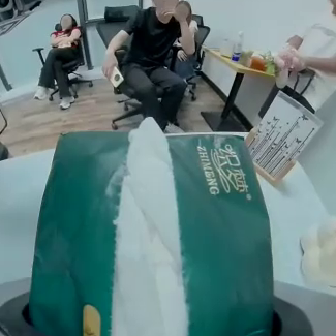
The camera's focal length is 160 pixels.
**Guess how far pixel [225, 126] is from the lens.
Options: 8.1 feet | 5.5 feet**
5.5 feet

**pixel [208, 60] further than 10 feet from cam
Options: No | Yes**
No

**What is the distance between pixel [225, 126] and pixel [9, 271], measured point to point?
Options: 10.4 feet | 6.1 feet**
6.1 feet

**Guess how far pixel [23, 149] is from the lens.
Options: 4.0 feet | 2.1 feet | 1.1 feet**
4.0 feet

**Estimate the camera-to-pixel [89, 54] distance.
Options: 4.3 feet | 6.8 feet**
6.8 feet

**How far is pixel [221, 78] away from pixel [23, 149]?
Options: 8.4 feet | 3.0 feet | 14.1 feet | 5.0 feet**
8.4 feet

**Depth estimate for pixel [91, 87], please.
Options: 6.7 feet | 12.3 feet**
6.7 feet

